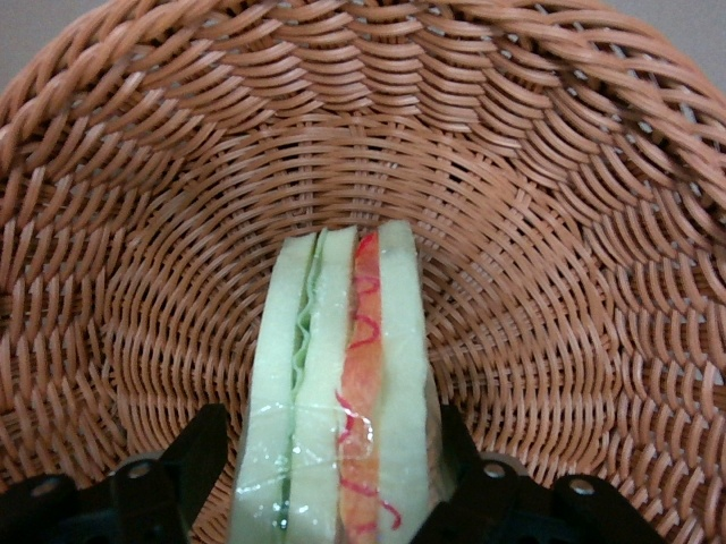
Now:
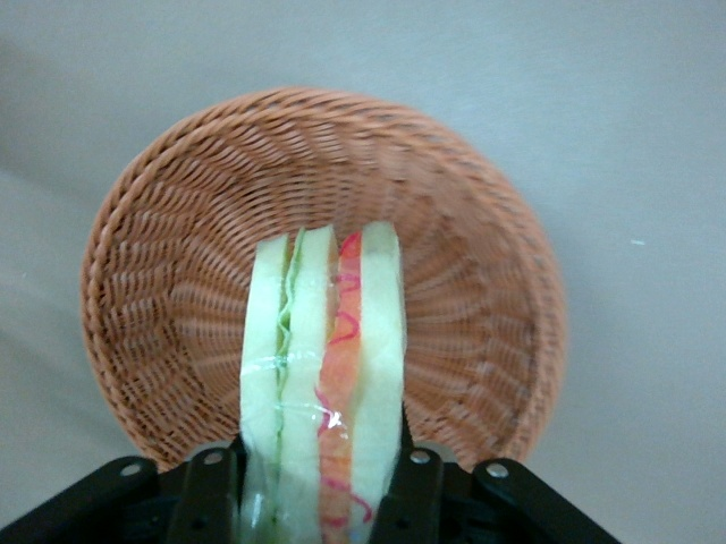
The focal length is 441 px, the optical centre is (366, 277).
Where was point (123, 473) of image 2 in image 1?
on the gripper
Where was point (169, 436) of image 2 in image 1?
hidden
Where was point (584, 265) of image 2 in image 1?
out of view
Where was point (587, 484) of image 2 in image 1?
out of view
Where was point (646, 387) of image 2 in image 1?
out of view
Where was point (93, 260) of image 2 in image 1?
out of view
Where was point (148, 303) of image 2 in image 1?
[65, 285]
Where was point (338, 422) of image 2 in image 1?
moved
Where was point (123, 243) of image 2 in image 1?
[39, 169]
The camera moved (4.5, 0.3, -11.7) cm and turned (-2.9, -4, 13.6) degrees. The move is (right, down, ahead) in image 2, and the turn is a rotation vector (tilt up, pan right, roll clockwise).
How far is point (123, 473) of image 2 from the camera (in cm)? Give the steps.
In image 1: it moves with the camera, so can't triangulate
Depth ≈ 10.6 cm
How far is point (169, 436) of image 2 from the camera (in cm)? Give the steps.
In image 1: hidden, so can't triangulate
Depth ≈ 30.6 cm
